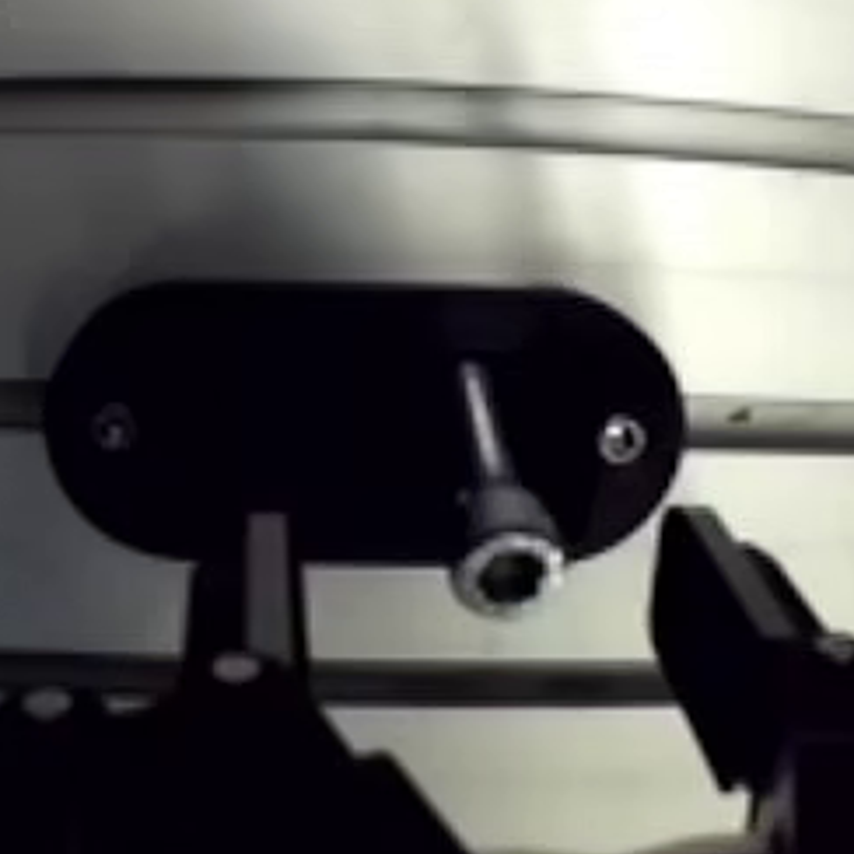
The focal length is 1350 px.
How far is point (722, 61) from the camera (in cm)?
20.4
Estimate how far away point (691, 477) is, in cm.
22.5
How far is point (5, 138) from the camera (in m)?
0.21
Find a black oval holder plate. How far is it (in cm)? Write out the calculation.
Position in the image: (243, 397)
Edges: (43, 419), (684, 430)
Size in pixels = √((684 − 43)² + (430 − 419)²) = 641 px
True size ≈ 10.3 cm
Depth = focal length × true size ÷ size in pixels = 1350 × 10.3 ÷ 641 = 21.7 cm
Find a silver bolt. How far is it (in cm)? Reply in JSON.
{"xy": [621, 435], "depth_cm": 21.2}
